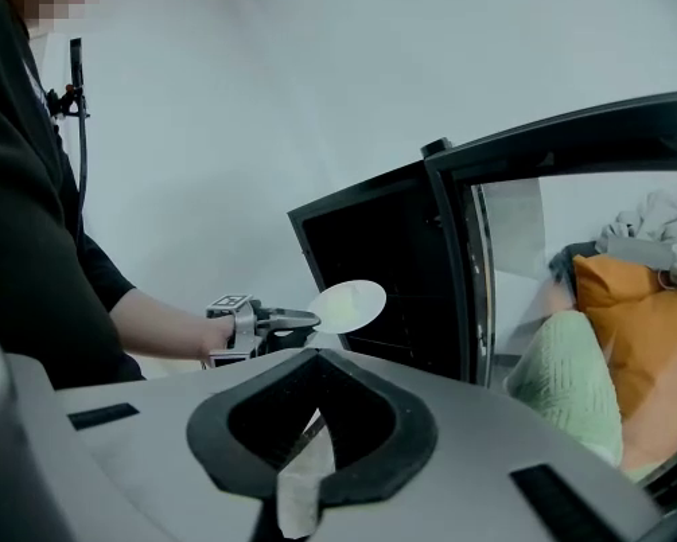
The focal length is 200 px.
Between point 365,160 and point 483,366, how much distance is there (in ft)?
2.64

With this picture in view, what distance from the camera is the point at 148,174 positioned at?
456 mm

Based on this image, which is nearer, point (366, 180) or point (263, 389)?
point (263, 389)

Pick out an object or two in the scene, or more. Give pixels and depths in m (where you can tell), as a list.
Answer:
- plate (349, 305): 0.363 m
- green pillow (572, 382)

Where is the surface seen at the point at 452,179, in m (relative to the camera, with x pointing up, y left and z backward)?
(0.096, -0.125, -0.194)

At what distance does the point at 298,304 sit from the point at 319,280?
40.1cm

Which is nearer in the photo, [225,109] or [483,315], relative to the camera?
[483,315]

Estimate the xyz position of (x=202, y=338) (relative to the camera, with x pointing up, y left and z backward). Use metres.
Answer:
(-0.102, 0.194, -0.253)

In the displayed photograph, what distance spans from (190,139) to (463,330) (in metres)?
0.96

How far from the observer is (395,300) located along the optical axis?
2.287 ft

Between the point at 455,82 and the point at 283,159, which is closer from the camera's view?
the point at 455,82

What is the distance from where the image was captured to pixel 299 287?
34.87 inches

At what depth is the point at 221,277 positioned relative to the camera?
65.4 centimetres

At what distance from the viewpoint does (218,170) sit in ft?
2.07

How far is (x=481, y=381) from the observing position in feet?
0.96

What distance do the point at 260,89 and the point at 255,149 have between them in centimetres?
37.1

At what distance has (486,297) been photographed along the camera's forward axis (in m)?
0.24

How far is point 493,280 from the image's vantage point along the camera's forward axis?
22.7 cm
